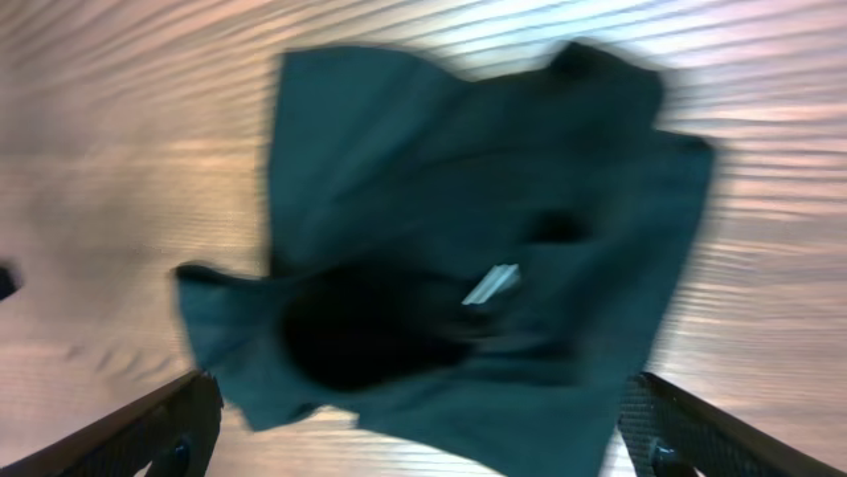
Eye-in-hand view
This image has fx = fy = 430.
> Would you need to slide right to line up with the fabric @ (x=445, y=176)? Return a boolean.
true
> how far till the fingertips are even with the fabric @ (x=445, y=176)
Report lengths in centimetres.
15.0 centimetres
